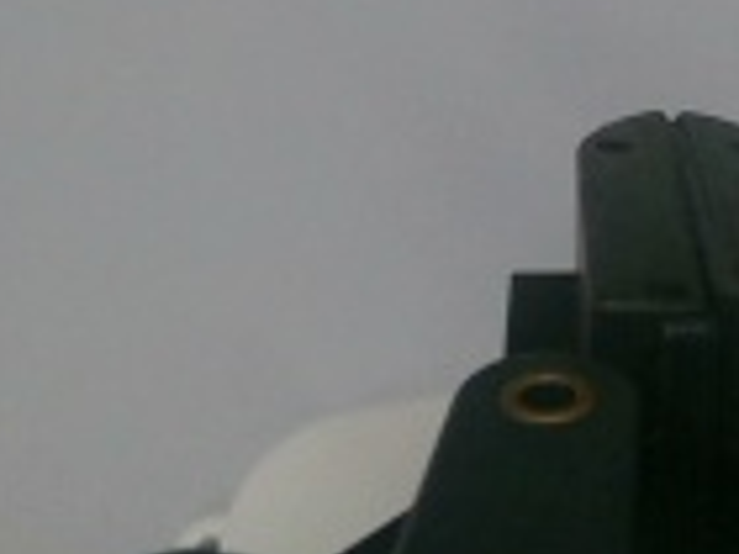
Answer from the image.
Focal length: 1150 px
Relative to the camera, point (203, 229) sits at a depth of 194 millimeters.
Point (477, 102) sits 197 millimeters from the camera.
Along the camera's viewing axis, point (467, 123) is 195 millimeters out.
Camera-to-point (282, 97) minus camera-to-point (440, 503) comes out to 139 millimeters.
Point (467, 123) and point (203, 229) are 47 millimeters apart.
